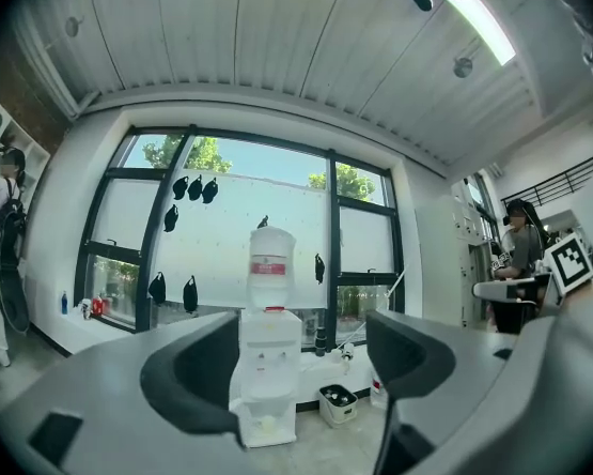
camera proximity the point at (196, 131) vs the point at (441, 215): The point at (441, 215).
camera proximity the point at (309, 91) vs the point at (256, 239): The point at (256, 239).
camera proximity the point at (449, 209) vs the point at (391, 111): The point at (449, 209).
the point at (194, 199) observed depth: 1.43 m.
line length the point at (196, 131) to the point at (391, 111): 2.36 m.
